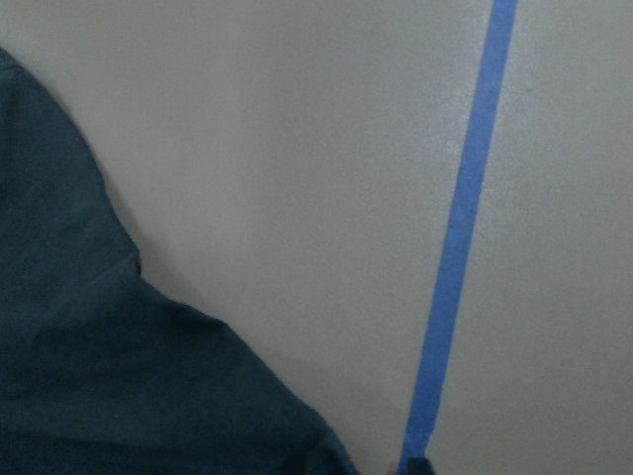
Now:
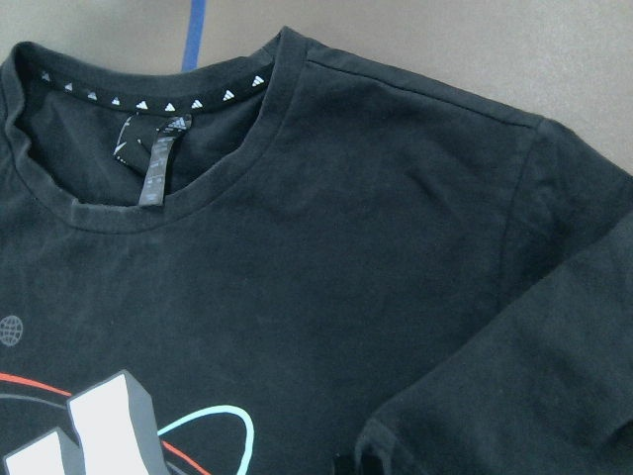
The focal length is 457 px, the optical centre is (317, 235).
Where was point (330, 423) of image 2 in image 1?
out of view
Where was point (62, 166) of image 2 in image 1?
out of view
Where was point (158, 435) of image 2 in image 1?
out of view
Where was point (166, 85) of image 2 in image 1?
out of view
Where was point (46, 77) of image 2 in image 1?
out of view
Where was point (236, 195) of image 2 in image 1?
out of view
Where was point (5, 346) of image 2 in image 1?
out of view
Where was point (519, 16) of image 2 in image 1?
out of view
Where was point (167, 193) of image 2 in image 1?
out of view
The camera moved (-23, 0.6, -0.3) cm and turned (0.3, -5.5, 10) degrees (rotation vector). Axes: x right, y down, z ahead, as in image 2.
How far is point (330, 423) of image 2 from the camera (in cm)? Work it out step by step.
Same point in image 1: out of view, so can't triangulate
Depth ≈ 21.9 cm
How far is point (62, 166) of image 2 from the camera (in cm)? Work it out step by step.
Same point in image 1: out of view, so can't triangulate
Depth ≈ 28.5 cm
